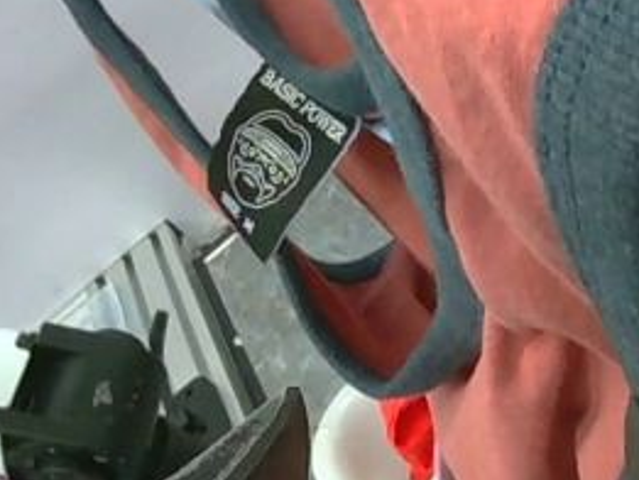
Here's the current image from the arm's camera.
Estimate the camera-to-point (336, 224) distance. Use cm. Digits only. 71.0
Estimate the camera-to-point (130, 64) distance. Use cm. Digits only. 26.7
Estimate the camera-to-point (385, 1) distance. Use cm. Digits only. 12.2
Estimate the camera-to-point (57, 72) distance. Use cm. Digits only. 77.2
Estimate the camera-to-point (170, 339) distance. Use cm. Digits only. 74.9
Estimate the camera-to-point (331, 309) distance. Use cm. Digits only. 29.9
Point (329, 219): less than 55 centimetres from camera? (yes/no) No.
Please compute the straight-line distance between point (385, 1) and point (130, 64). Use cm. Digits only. 15.6
